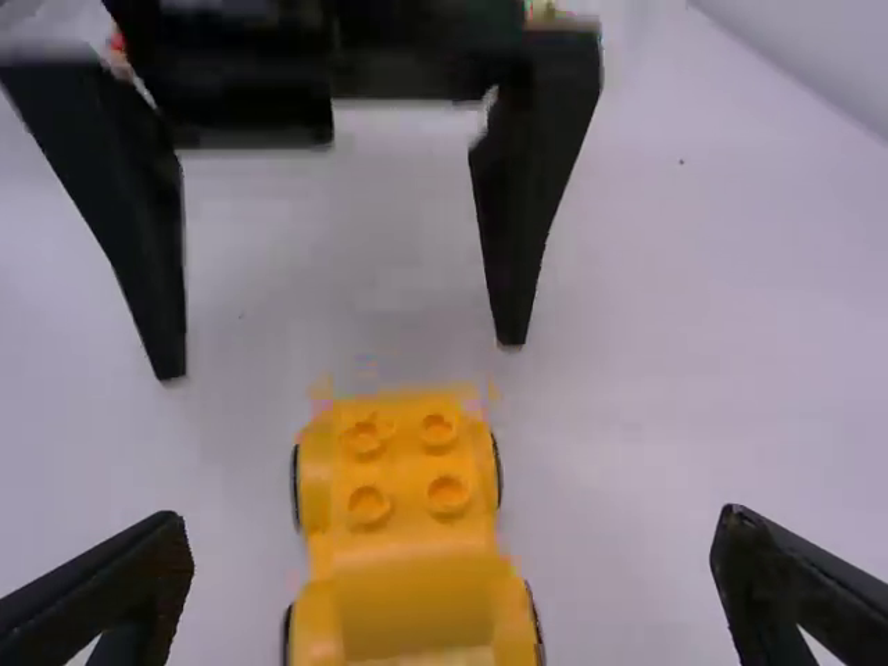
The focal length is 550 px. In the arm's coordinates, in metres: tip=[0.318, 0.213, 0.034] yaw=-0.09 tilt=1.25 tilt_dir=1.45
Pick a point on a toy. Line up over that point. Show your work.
Toy: pixel (414, 586)
Spot straight below the gripper: (441, 586)
Error right in the image ≈ -0.005 m
Error up in the image ≈ 0.001 m
Image right, in the arm's axes = (cos(yaw), sin(yaw)) = (cos(-0.09), sin(-0.09)) = (0.996, -0.090)
Image up, in the arm's axes = (-sin(yaw), cos(yaw)) = (0.090, 0.996)
Move = error right × image right + error up × image up = -0.005 × (0.996, -0.090) + 0.001 × (0.090, 0.996) = (-0.005, 0.001) m
Goal = tip + move = (0.318, 0.213) + (-0.005, 0.001) = (0.313, 0.214) m
Distance to move = √((-0.005)² + 0.001²) = 0.005 m
Lined up before moving (within 0.02 m)? 0.005 < 0.02, so yes
